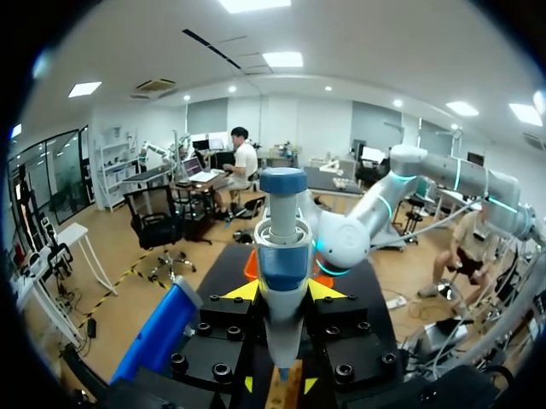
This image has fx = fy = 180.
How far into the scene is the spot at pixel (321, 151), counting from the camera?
Around 4970 millimeters.
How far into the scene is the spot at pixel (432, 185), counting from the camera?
Around 3150 millimeters.
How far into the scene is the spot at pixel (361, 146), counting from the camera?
Around 4502 millimeters.
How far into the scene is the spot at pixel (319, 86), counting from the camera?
Around 3399 millimeters.
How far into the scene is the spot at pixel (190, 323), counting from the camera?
Around 427 millimeters.
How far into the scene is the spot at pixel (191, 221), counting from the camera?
Around 2333 millimeters.
